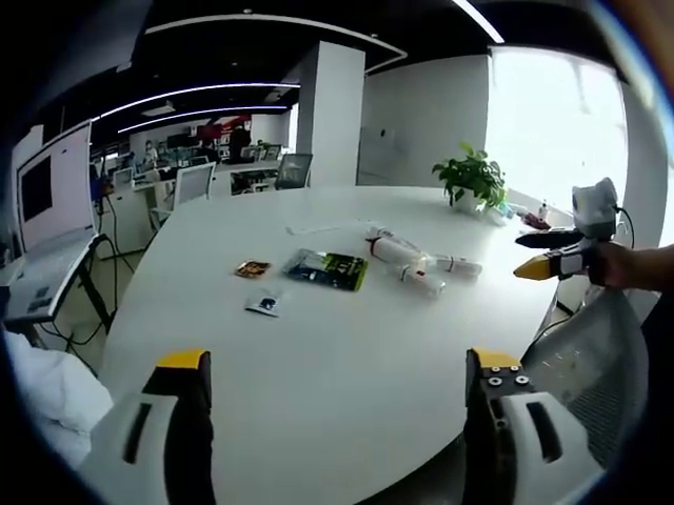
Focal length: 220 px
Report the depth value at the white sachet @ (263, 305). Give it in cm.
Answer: It's about 33.8cm away.
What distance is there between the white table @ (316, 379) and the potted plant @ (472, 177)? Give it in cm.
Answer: It comes to 105.2cm.
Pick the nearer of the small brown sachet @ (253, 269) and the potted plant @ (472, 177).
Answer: That would be the small brown sachet.
